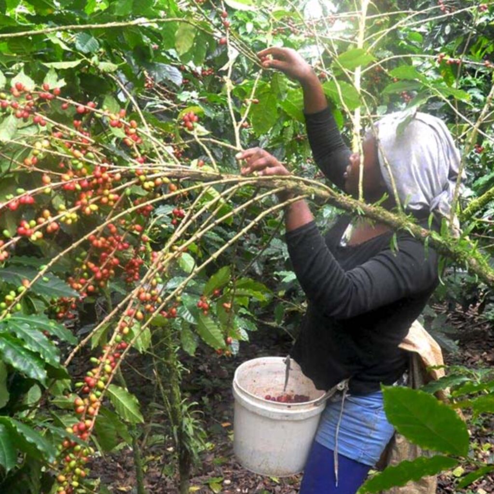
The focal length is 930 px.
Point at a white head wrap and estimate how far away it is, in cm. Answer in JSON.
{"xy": [419, 161], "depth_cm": 219.2}
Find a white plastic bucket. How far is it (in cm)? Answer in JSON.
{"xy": [273, 420], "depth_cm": 236.5}
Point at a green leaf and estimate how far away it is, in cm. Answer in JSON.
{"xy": [425, 419], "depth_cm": 129.0}
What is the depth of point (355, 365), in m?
2.386
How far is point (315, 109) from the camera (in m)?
2.402
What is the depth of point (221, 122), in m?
3.390
